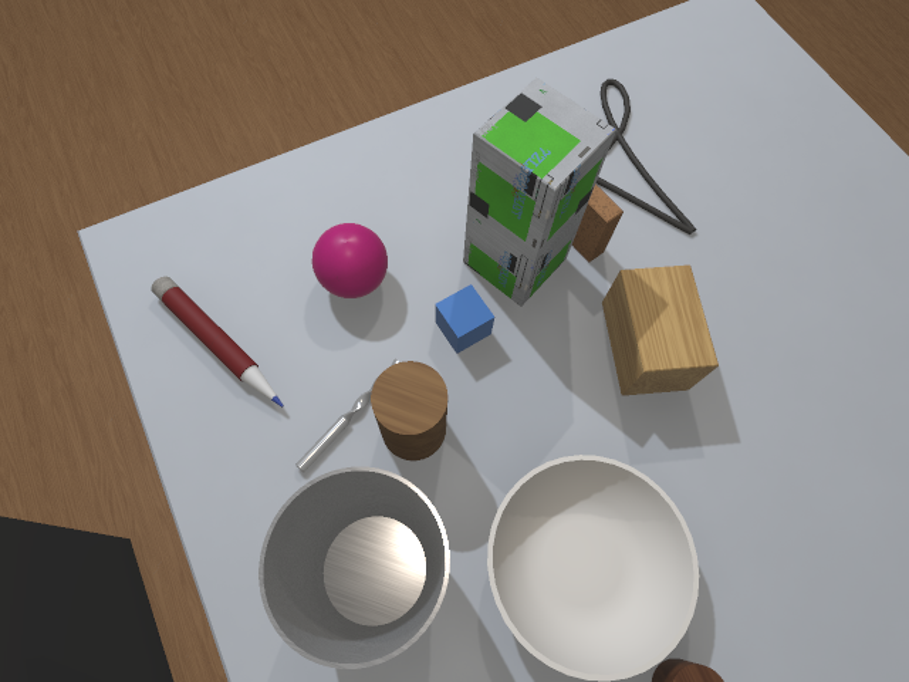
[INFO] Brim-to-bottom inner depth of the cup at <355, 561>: 0.10 meters
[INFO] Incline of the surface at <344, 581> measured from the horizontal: 0°
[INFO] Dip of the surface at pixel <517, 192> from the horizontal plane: 90°
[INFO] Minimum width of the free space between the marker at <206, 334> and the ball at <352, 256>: 0.07 meters
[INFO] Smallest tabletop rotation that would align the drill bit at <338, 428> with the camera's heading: 36°
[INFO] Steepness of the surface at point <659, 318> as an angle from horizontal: 0°
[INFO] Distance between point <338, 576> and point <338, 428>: 0.09 meters
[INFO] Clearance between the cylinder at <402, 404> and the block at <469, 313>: 0.04 meters
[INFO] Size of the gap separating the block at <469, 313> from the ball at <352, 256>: 0.04 meters
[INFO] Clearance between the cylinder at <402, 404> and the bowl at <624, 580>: 0.05 meters
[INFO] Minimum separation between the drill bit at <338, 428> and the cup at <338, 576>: 0.04 meters
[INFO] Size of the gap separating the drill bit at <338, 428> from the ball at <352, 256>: 0.05 meters
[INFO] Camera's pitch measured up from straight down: 23°
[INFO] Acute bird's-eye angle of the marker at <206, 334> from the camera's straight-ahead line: 51°
